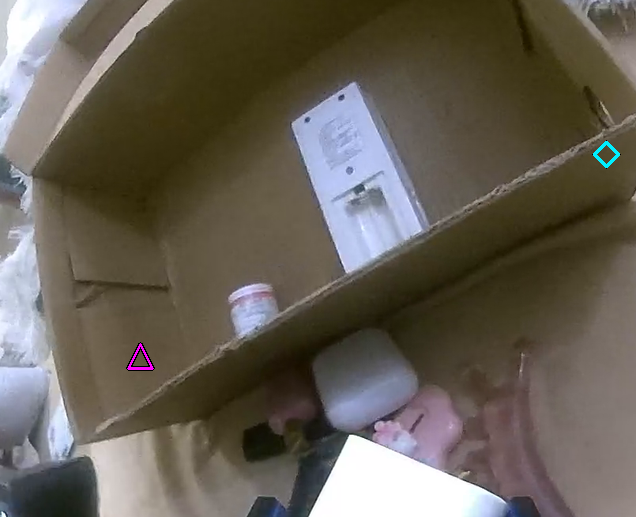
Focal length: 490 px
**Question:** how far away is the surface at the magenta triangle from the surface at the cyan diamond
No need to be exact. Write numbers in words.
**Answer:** Twenty-seven centimetres.

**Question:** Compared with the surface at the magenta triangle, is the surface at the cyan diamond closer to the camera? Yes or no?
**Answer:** Yes.

